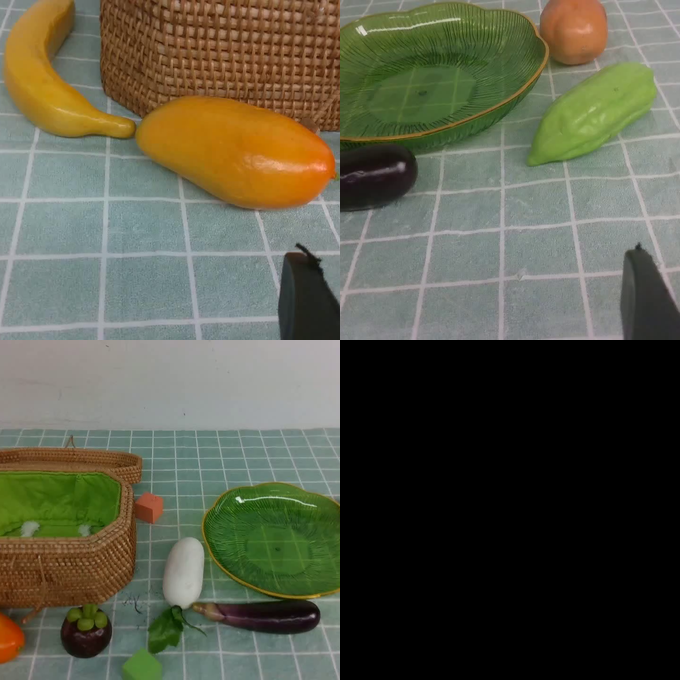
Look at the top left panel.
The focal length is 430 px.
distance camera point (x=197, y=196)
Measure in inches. around 11.0 inches
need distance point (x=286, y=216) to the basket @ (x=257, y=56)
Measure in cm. around 10.4 centimetres
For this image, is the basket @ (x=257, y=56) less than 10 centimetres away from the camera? no
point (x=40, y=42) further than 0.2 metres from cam yes
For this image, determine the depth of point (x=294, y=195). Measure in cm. around 24.0 centimetres
